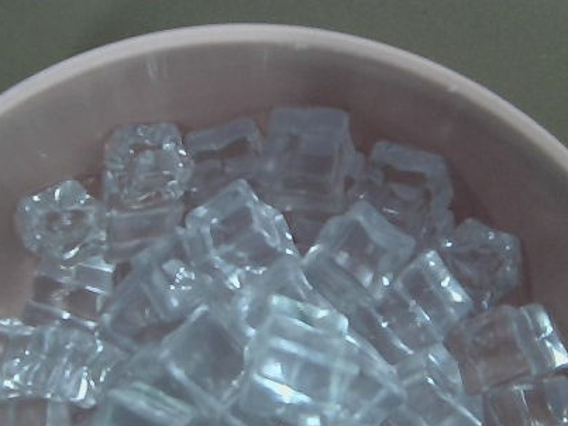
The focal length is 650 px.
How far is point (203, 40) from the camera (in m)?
0.132
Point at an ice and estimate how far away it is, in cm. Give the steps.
Location: (505, 344)
Edge pixels: (458, 363), (554, 328)
Span in pixels = sqrt((554 - 458)^2 + (363 - 328)^2) = 102 px
True span ≈ 2.8 cm
Distance = focal length * true span / span in pixels = 650 * 2.8 / 102 = 17.8 cm
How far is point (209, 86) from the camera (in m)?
0.161
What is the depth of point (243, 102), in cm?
17.9
